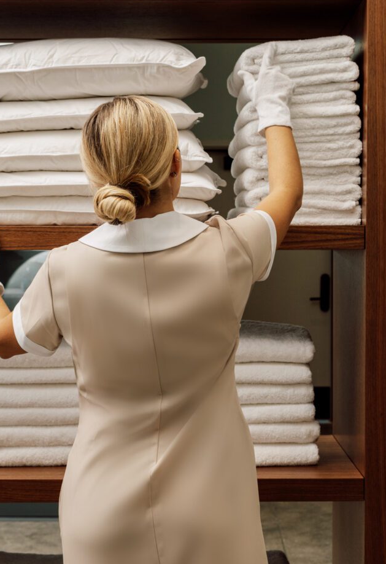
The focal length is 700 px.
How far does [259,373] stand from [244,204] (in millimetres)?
347

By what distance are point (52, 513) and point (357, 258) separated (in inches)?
103

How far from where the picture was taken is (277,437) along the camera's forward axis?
1.41 m

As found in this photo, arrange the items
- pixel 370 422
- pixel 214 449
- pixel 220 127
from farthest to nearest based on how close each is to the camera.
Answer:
1. pixel 220 127
2. pixel 370 422
3. pixel 214 449

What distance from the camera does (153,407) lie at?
105 centimetres

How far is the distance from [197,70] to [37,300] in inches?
21.9

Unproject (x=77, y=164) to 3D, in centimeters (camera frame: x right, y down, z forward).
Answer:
(-22, -22, 134)

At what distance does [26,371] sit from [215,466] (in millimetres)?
538

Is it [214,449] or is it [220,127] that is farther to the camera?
[220,127]

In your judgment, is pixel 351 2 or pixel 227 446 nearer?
pixel 227 446

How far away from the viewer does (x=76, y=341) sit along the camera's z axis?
3.44ft

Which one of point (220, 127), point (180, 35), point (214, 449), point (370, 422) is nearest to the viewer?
point (214, 449)

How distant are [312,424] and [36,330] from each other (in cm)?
64

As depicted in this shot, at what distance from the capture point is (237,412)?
1.12 m

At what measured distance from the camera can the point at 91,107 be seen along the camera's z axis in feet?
4.41

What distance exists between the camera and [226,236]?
1056 mm

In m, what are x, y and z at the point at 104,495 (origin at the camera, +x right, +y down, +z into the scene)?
(-0.14, 0.33, 1.06)

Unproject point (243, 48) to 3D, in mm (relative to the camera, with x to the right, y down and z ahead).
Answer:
(249, -1135, 3411)

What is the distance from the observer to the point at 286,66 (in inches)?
52.6

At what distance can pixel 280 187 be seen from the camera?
3.89 feet

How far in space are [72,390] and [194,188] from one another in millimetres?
492

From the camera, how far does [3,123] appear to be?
4.40 ft
